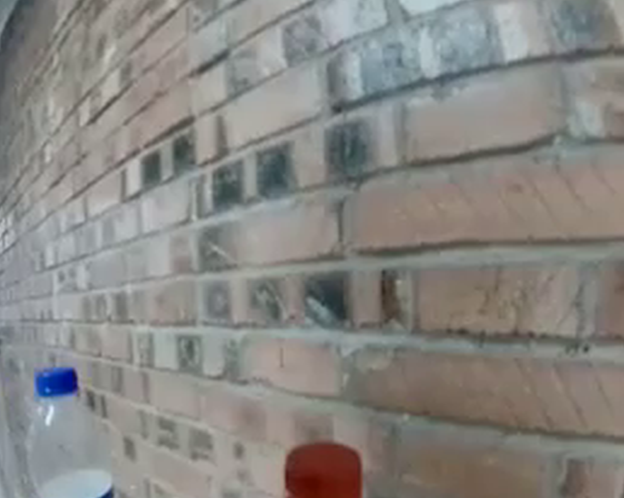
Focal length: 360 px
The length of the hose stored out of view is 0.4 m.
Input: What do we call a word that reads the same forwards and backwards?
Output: It is called a palindrome.
Input: The blue-capped bottle at (x=66, y=479) — depth (cm)? Tell me briefly.
Output: About 18.8 cm.
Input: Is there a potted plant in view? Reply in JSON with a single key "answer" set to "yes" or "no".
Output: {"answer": "no"}
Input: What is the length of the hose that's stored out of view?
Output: 0.4 m
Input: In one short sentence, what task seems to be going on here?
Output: The camera seems to be approaching items in front of a wall, perhaps to pick one up, but the exact task isn't clear.
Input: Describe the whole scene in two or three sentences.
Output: A weathered brick wall with reddish, pale and blackened patches fills most of the view, running away towards the left. At the bottom left is a clear bottle with a blue cap and some white on its lower part. A red, rounded top of another item pokes up at the bottom edge, right of the centre.
